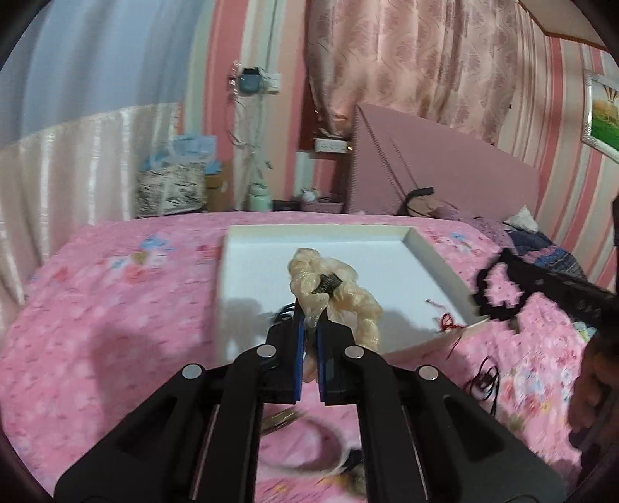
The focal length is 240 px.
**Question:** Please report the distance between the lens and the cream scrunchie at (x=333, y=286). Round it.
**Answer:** 5 inches

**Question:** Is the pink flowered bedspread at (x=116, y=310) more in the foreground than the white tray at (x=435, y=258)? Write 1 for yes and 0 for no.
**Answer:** 1

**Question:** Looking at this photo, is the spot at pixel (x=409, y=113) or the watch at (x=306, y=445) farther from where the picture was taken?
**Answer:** the spot at pixel (x=409, y=113)

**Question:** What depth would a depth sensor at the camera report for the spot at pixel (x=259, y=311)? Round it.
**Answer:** 10 inches

